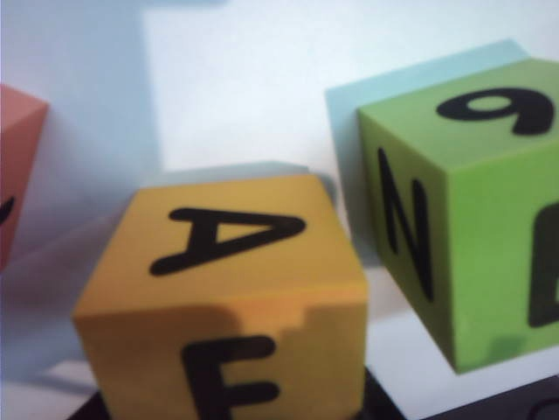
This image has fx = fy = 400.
**How far does the point at (x=515, y=38) lie from the point of view of this shot?**
0.106 m

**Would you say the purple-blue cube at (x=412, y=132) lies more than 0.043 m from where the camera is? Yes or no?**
no purple-blue cube in view

**Say how far the green cube at (x=472, y=220) is from the point at (x=321, y=353).**
0.037 m

**Find the depth of the point at (x=202, y=300).**
0.068 m

